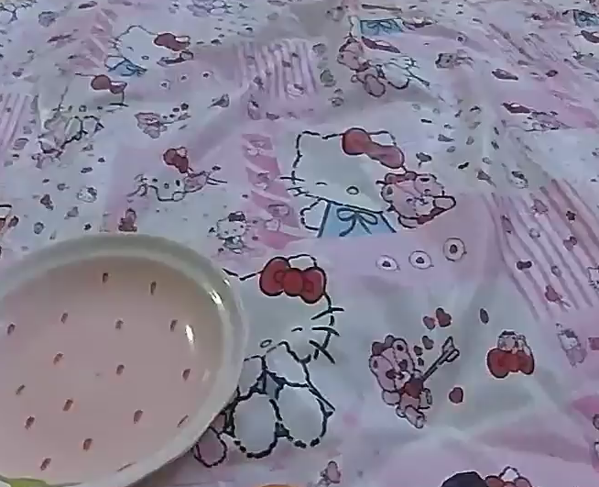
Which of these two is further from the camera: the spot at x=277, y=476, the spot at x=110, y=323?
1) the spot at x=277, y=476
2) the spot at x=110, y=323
2)
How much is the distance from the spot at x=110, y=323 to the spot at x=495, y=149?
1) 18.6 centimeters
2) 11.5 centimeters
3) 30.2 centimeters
3)
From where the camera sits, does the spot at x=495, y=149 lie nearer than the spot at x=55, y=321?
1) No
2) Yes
1)
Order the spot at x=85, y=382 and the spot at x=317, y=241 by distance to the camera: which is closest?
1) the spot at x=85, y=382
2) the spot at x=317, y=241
1)
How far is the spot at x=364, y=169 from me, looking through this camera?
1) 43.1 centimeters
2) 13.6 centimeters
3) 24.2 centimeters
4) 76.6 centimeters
1)
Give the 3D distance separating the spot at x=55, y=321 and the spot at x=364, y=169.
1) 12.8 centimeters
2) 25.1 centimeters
2)
